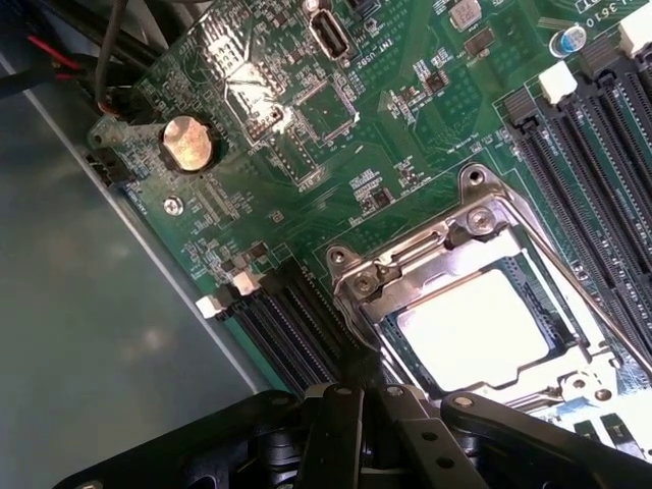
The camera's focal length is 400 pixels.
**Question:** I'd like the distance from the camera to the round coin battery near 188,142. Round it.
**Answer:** 0.15 m

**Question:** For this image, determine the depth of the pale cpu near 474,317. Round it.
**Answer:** 0.14 m

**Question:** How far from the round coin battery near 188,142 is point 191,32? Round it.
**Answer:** 0.04 m

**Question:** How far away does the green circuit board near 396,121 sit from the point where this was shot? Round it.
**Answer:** 0.13 m

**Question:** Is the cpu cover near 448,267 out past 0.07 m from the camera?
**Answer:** yep

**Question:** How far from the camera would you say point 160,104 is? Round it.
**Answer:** 0.15 m

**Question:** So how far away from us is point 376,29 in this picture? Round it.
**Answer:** 0.12 m

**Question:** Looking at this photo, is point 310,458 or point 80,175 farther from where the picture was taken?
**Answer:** point 80,175

